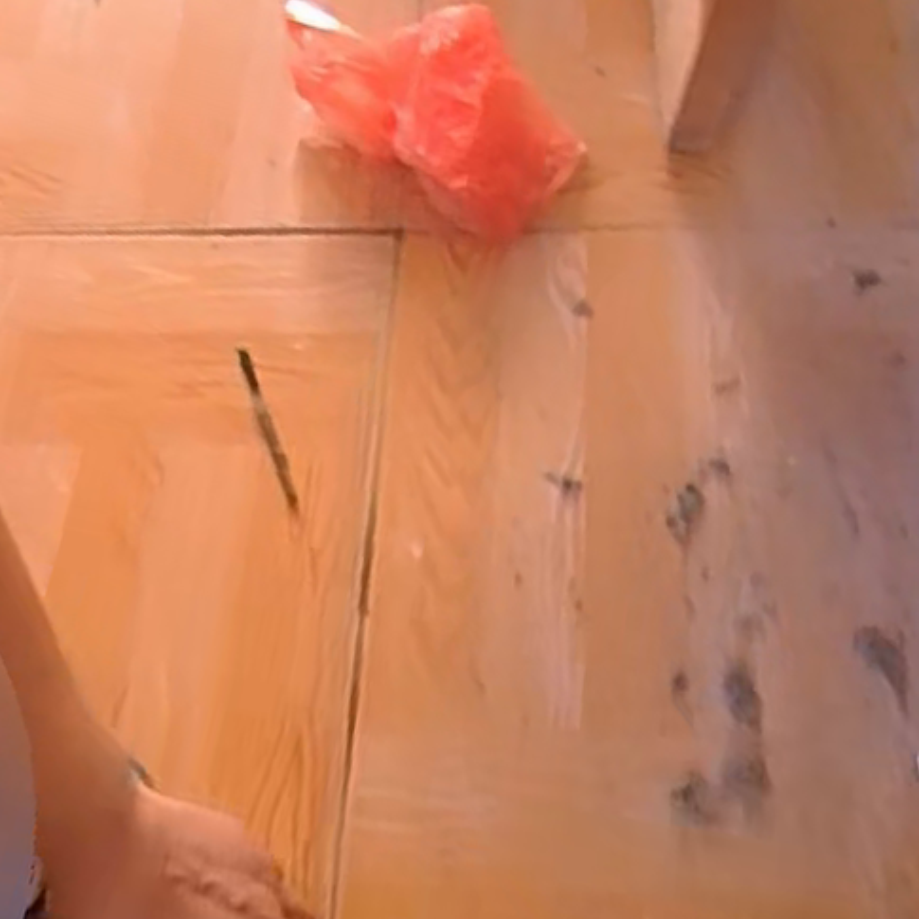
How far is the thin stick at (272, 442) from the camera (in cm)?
63.8
